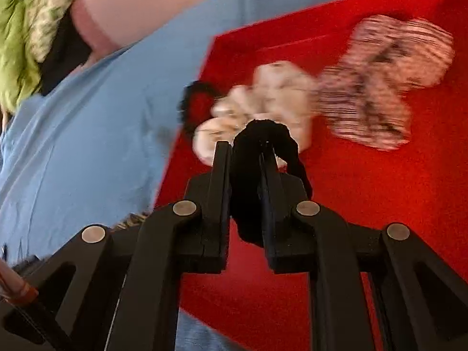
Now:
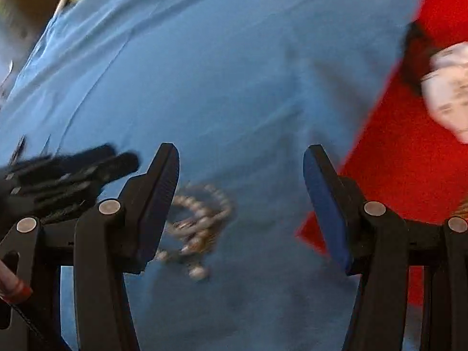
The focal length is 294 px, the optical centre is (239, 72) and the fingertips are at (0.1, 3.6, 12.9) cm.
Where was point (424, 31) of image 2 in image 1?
[209, 84]
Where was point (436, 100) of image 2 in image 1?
[201, 153]
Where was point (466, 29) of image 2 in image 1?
[251, 64]
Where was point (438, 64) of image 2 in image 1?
[213, 115]
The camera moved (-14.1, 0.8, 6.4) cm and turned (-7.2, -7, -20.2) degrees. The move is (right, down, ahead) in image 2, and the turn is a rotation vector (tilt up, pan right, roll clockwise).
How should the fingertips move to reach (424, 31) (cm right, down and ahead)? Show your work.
Match in image 1: (209, 84)
Lens distortion: too large to triangulate
Depth ≈ 19.6 cm
Right of the camera ≈ 14.5 cm
Down from the camera ≈ -3.2 cm
From the fingertips = (right, down, depth) - fingertips = (14.5, -3.2, 19.6) - (0.1, 3.6, 12.9) = (14.4, -6.8, 6.7) cm
If I closed now, would that point be between the fingertips? no
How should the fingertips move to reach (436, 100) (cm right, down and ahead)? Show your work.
Match in image 1: (201, 153)
Lens distortion: too large to triangulate
Depth ≈ 15.5 cm
Right of the camera ≈ 12.4 cm
Down from the camera ≈ 1.7 cm
From the fingertips = (right, down, depth) - fingertips = (12.4, 1.7, 15.5) - (0.1, 3.6, 12.9) = (12.3, -1.9, 2.6) cm
If I closed now, would that point be between the fingertips? no
